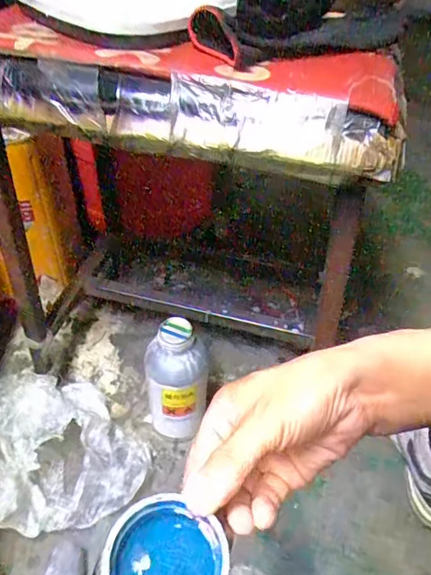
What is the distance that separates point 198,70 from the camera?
37.7 cm

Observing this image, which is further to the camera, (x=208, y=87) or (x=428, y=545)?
(x=428, y=545)

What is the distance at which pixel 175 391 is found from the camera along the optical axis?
60.8 cm

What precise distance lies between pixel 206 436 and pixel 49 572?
0.099 meters

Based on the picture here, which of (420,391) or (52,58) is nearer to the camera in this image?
(420,391)

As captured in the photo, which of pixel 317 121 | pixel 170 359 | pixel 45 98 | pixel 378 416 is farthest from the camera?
pixel 170 359

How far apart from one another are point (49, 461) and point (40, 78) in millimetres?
514

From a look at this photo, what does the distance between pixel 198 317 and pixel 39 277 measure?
28.9 cm

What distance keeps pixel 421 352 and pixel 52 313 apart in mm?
713

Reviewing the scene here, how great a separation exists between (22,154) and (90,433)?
1.307 ft

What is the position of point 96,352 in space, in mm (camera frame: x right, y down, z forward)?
(-211, 116, 815)

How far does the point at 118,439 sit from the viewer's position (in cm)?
69.2

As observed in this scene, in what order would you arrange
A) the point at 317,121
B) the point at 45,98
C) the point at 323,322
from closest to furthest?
the point at 317,121 → the point at 45,98 → the point at 323,322

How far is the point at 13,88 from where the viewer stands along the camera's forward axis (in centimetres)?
39.8

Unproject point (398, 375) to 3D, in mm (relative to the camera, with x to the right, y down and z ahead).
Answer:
(104, 50, 259)

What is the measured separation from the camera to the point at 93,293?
77.2 cm

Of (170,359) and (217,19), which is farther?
(170,359)

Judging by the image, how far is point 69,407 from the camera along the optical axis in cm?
62.4

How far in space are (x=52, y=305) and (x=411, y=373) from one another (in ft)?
2.331

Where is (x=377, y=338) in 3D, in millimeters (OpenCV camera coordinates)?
(96, 30, 268)

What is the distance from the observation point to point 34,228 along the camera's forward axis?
733 mm

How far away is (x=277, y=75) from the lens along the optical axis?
37.2cm

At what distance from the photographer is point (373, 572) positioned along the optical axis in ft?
1.922
